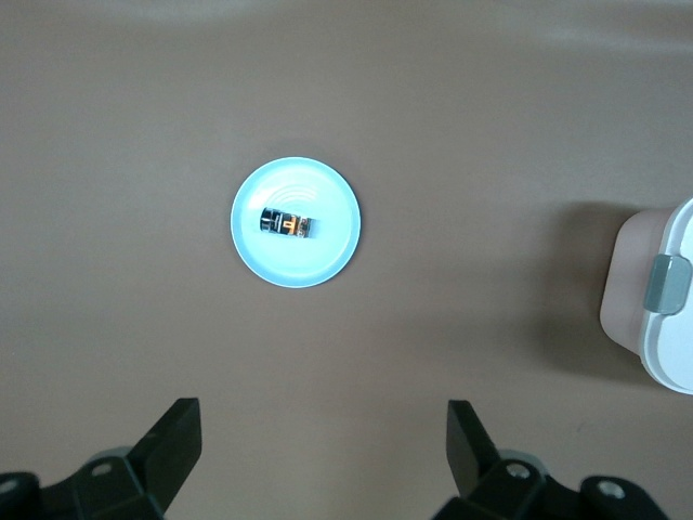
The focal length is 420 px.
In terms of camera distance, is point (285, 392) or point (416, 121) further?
point (285, 392)

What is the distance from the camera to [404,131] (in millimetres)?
600

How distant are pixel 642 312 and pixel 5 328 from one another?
35.10 inches

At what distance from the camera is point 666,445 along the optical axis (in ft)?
2.086

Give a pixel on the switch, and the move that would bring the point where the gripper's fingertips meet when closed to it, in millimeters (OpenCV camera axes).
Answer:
(288, 224), offset (-76, -118, 428)

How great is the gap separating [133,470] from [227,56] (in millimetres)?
611

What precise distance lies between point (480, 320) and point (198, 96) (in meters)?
0.525

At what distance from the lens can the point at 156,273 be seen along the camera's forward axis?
2.063 feet

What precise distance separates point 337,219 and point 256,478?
1.395ft

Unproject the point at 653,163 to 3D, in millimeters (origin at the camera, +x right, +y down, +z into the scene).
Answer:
(434, -145, 595)

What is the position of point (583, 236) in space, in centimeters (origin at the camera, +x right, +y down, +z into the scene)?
(34.0, -4.1, 60.8)

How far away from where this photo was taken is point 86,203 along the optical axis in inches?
24.44

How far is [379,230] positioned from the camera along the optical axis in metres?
0.615

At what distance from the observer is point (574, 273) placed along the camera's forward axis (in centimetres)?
61.3

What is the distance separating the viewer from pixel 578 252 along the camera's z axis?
61.0cm

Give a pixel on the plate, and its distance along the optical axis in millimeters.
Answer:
[299, 262], 618 millimeters

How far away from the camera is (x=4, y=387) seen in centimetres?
65.2
